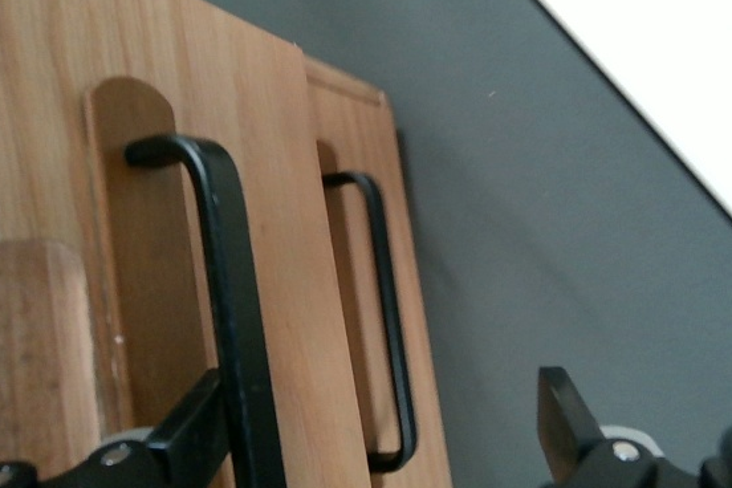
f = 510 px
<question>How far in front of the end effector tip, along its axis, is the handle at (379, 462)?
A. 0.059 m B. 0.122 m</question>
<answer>B</answer>
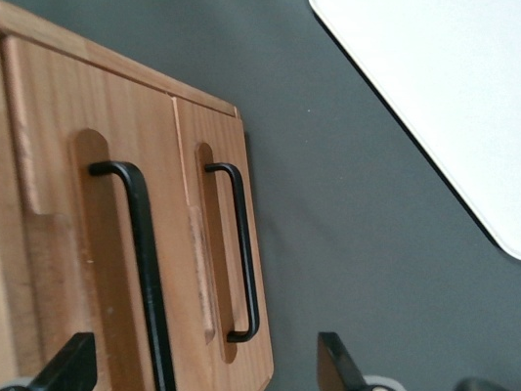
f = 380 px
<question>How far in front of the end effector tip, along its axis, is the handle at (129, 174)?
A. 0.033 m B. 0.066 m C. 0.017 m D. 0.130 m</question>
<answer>B</answer>
